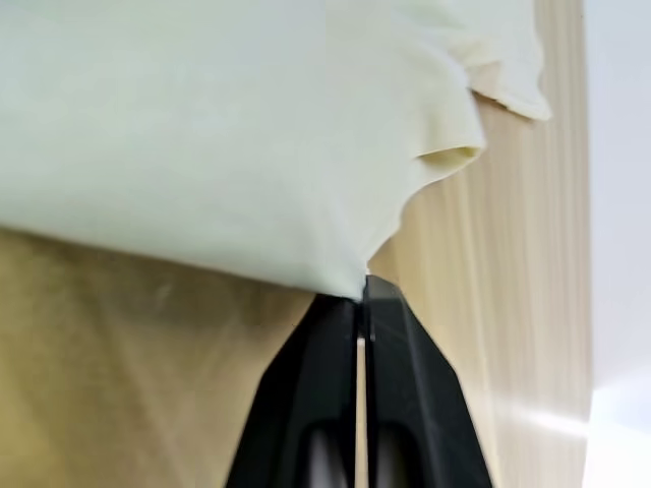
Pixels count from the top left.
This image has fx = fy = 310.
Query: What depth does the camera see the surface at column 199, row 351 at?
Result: 90 millimetres
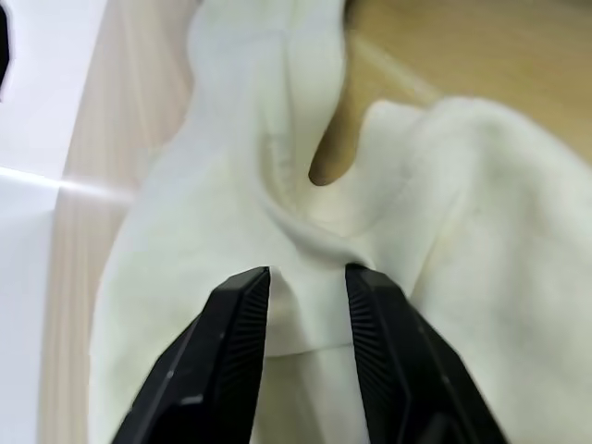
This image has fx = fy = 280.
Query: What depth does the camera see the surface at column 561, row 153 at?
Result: 76 millimetres
